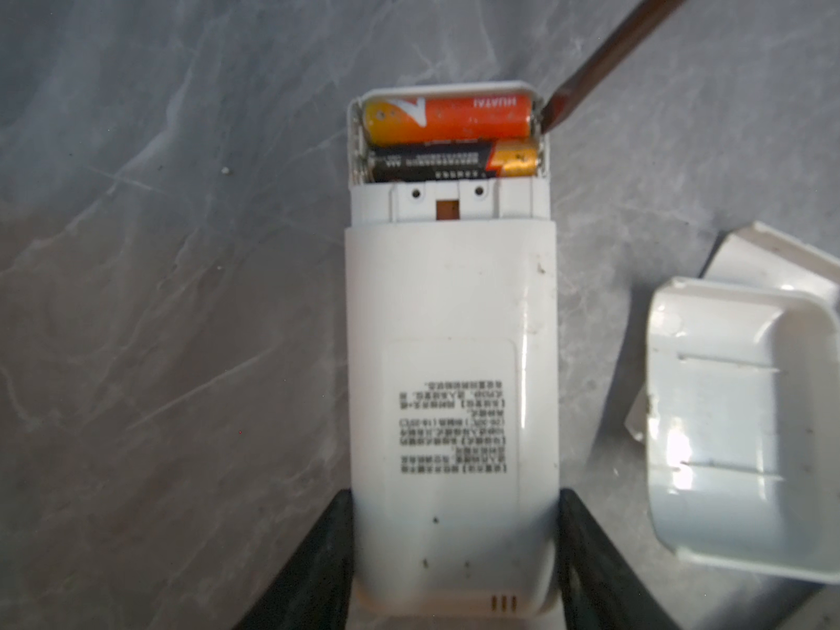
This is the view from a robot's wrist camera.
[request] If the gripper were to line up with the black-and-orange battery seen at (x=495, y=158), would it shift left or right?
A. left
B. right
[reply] B. right
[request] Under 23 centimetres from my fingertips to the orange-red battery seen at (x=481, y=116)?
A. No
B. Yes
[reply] B. Yes
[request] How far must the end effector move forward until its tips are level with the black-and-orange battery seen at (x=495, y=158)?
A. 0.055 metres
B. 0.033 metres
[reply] B. 0.033 metres
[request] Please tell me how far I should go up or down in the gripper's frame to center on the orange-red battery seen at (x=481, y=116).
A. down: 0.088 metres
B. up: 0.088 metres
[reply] B. up: 0.088 metres
